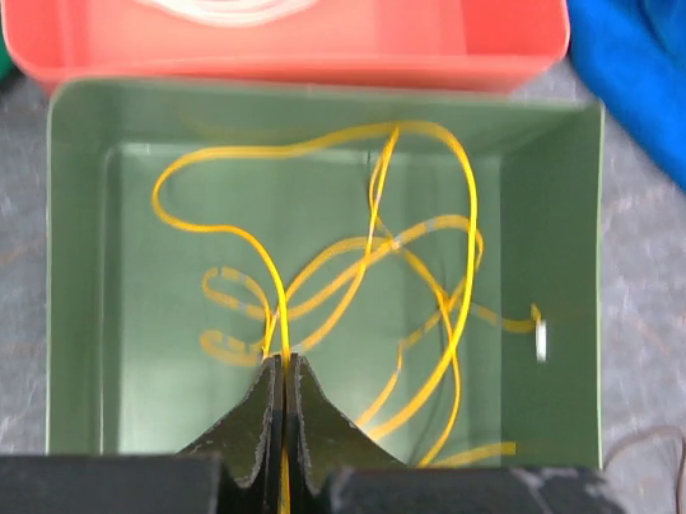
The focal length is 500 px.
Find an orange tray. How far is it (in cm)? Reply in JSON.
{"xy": [476, 45], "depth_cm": 23.5}
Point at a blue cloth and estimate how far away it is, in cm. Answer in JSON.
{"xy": [631, 45], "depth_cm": 24.5}
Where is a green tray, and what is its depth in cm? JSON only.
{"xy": [136, 387], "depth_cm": 22.1}
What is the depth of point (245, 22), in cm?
23.1
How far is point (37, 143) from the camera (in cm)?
21.9
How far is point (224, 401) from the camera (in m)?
0.226
